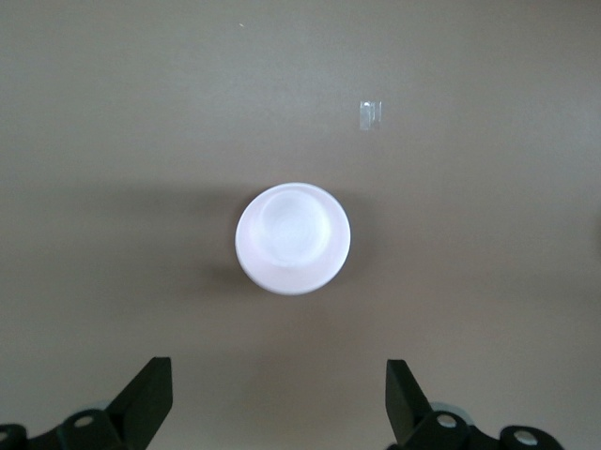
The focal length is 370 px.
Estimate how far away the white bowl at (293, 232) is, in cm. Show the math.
True size ~ 12.3 cm
Edges: (236, 239), (349, 239)
Size in pixels = 349 - 236 = 113 px
Distance = focal length * true size / size in pixels = 370 * 12.3 / 113 = 40.3 cm
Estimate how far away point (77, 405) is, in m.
0.429
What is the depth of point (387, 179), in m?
0.412
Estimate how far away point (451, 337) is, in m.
0.476
